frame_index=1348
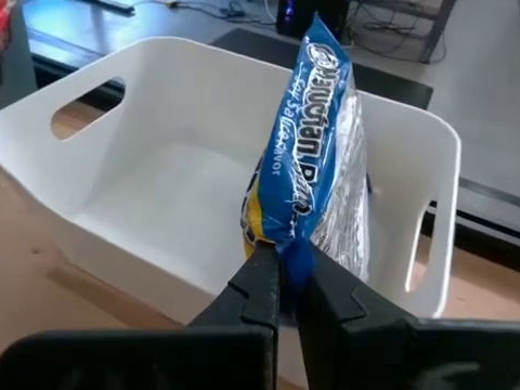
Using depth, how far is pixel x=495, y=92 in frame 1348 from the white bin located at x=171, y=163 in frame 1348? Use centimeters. 269.5
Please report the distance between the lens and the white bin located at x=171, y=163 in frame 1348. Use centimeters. 25.9
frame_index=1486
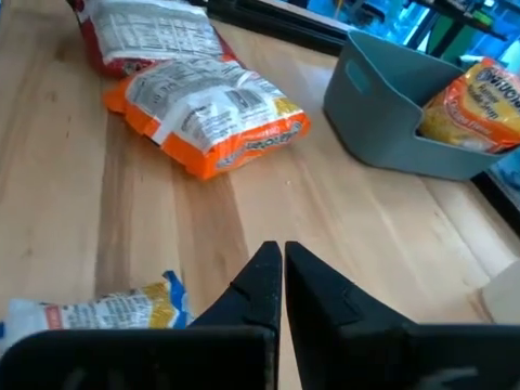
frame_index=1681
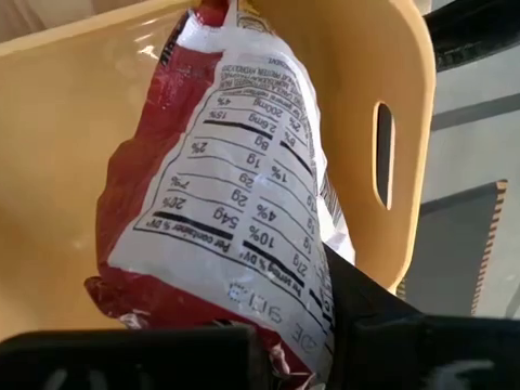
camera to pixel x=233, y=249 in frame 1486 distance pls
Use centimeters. 21.9
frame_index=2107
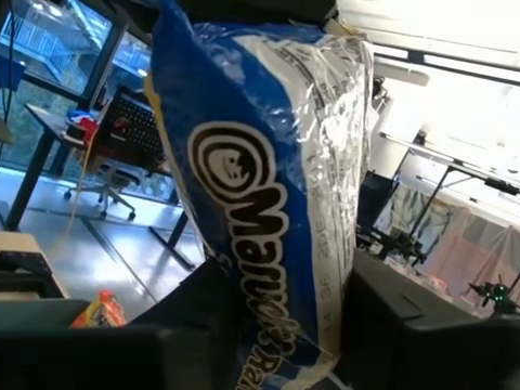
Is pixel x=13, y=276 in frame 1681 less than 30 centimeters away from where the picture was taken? Yes
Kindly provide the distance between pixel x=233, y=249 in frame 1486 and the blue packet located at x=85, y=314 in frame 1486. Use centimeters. 10.6
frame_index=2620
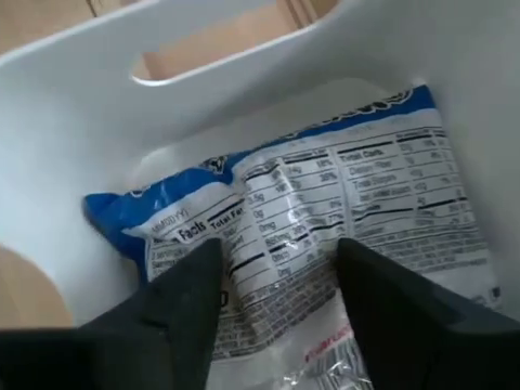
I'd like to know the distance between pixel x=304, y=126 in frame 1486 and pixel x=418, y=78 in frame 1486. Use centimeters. 21.8
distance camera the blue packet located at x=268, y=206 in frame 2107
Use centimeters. 6.5
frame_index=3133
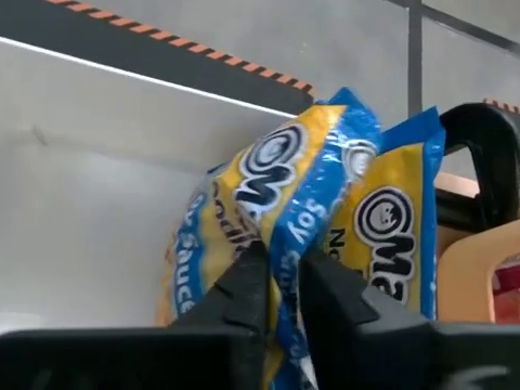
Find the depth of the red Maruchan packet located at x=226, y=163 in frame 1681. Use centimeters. 6.9
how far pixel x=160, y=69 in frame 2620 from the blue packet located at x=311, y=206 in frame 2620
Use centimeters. 8.6
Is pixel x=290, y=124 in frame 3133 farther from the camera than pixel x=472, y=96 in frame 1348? No
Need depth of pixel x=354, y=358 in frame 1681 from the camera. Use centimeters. 5.7
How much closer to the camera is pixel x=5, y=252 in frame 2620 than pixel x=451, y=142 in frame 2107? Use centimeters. 459.5
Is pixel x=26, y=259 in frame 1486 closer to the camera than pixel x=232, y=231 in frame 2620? No
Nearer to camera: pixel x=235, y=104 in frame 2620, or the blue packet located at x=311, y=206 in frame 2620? blue packet located at x=311, y=206 in frame 2620
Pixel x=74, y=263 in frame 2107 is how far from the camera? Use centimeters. 225.7
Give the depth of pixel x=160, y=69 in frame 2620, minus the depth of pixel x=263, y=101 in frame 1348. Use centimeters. -8.0
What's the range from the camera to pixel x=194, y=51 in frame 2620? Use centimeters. 14.3
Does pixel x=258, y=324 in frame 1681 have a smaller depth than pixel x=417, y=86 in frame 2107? Yes
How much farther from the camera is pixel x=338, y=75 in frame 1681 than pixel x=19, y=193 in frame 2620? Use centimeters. 6.6
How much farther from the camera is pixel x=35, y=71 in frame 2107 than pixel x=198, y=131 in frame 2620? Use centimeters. 295.0
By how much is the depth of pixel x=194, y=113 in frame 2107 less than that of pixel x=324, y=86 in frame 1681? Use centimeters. 9.5
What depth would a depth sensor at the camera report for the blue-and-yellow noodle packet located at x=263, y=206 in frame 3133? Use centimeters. 10.0
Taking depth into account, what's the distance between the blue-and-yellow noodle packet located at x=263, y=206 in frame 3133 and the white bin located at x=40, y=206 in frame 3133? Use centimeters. 13.9
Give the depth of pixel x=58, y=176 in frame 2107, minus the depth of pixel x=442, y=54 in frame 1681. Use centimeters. 327.4
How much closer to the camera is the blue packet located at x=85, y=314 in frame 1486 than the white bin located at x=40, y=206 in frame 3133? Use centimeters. 5.4
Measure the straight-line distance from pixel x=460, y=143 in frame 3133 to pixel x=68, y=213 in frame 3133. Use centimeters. 27.1
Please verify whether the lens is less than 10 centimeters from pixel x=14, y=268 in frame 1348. No
